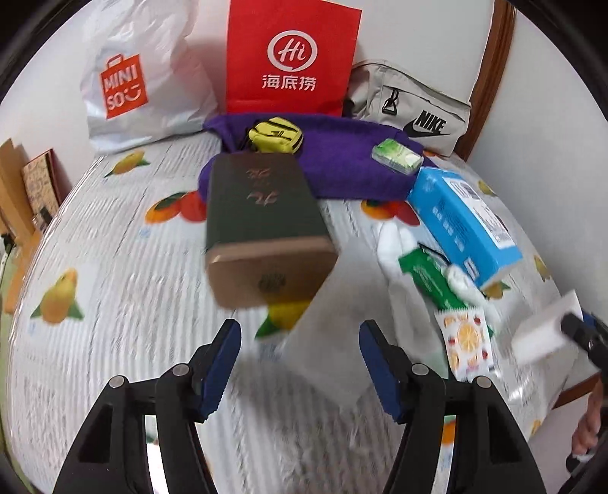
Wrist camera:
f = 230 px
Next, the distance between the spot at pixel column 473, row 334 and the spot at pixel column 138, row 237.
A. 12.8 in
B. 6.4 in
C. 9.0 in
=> A
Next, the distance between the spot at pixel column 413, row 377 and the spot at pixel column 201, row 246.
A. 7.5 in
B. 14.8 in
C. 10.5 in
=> A
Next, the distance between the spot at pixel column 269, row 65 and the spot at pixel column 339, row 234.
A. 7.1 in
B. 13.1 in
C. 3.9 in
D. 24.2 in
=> B
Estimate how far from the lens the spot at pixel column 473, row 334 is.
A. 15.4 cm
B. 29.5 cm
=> A
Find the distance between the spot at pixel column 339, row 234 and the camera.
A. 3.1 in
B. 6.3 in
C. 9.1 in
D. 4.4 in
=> C
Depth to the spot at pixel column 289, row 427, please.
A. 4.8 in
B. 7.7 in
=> A
